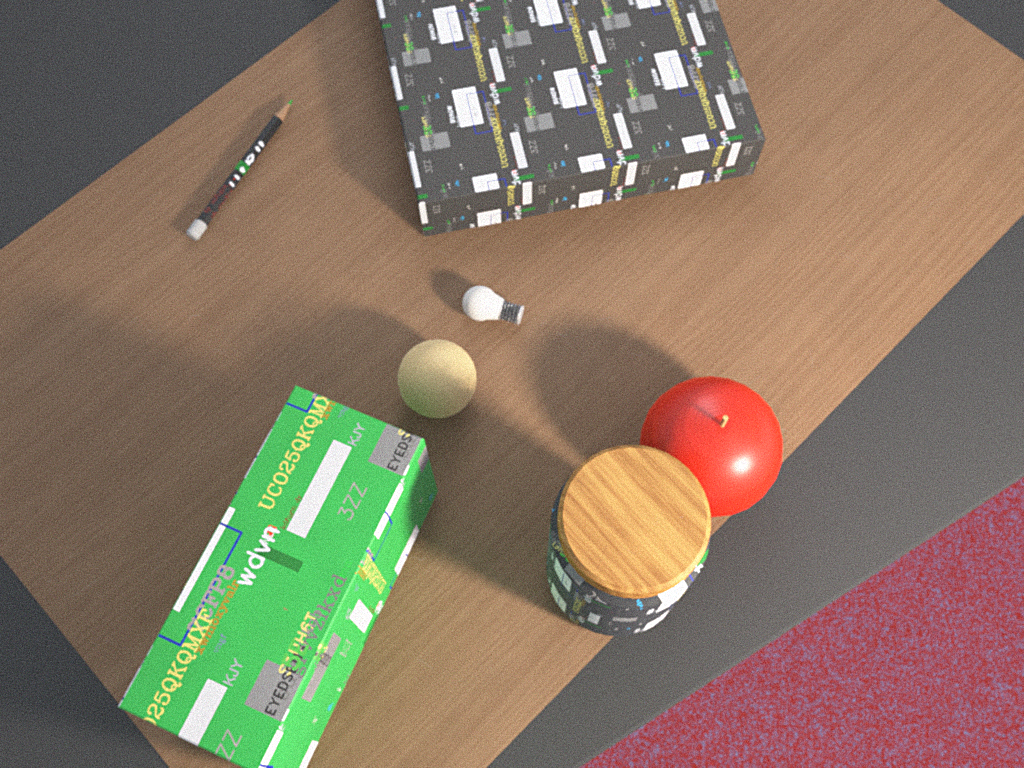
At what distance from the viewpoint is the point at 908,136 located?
25.43 inches

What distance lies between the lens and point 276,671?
17.36 inches

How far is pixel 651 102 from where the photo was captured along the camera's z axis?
612 mm

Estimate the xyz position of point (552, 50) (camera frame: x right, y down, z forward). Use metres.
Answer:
(0.024, -0.202, 0.626)

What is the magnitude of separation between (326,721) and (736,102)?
0.414m

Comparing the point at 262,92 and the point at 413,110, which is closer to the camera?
the point at 413,110

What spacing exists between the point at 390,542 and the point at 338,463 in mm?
50

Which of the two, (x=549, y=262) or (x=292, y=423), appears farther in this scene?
(x=549, y=262)

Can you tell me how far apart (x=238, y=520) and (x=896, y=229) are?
0.416 metres

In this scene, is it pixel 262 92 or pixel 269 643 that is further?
pixel 262 92

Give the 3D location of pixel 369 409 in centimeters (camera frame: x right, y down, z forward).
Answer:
(-8.0, 1.4, 58.1)

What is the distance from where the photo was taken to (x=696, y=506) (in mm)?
446

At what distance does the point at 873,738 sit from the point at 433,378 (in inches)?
42.39

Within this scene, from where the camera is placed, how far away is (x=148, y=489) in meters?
0.565

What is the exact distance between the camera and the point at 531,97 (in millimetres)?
614

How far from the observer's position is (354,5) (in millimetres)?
688

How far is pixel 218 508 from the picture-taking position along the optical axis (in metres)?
0.561
